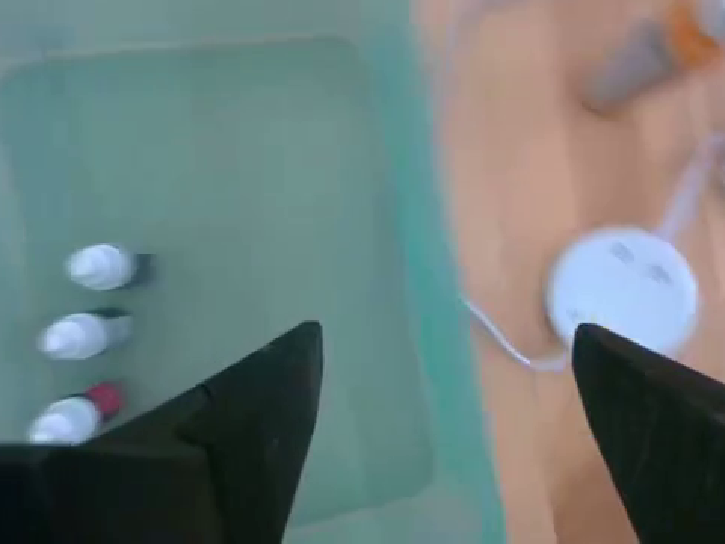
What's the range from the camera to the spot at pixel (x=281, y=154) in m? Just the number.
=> 0.242
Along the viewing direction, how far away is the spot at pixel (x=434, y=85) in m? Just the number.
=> 0.250
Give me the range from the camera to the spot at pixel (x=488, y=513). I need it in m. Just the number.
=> 0.252
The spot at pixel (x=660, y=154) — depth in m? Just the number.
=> 0.263
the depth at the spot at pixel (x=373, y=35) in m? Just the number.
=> 0.247
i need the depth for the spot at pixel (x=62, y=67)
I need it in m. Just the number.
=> 0.232
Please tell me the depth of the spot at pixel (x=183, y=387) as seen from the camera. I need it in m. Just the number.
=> 0.237
